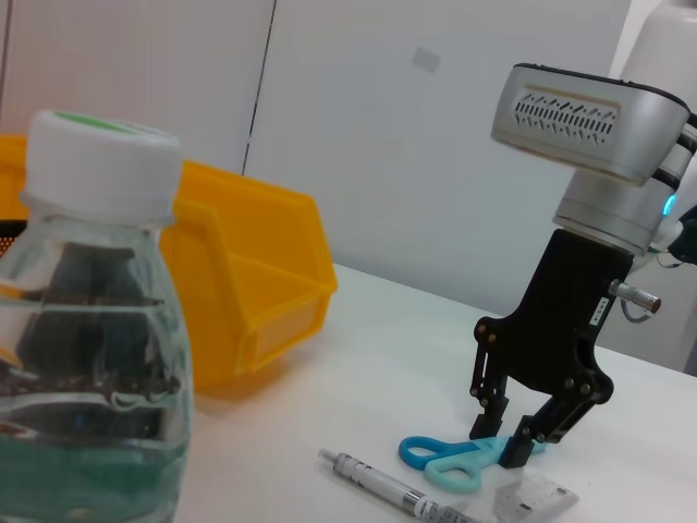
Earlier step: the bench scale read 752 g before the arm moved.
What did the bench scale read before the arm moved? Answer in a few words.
752 g

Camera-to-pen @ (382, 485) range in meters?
0.354

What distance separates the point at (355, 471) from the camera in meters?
0.361

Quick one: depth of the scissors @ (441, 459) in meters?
0.397

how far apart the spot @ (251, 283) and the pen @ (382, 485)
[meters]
0.205

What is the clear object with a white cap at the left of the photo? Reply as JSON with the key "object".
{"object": "bottle"}

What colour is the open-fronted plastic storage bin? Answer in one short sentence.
The storage bin is yellow-orange.

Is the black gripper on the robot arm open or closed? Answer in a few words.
Partly open.

